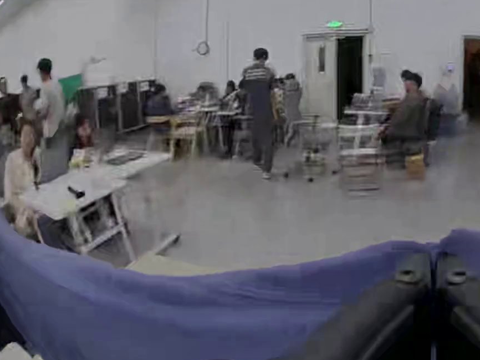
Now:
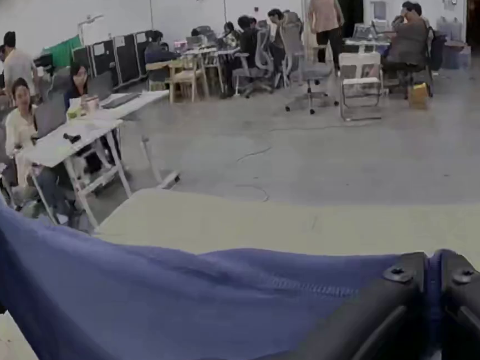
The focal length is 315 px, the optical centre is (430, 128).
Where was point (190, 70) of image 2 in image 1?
[191, 127]
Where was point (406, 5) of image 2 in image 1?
[405, 74]
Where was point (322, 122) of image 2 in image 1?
[320, 191]
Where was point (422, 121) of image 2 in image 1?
[419, 192]
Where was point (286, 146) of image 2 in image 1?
[286, 214]
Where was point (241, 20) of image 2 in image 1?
[243, 82]
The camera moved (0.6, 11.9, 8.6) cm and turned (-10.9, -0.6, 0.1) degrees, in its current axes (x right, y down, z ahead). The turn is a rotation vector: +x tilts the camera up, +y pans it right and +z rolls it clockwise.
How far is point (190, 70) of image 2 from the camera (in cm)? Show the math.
Same point in image 1: (191, 127)
Lens distortion: too large to triangulate
Depth by eye ~ 409.8 cm
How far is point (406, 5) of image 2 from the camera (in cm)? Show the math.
Same point in image 1: (405, 74)
Lens distortion: too large to triangulate
Depth by eye ~ 418.9 cm
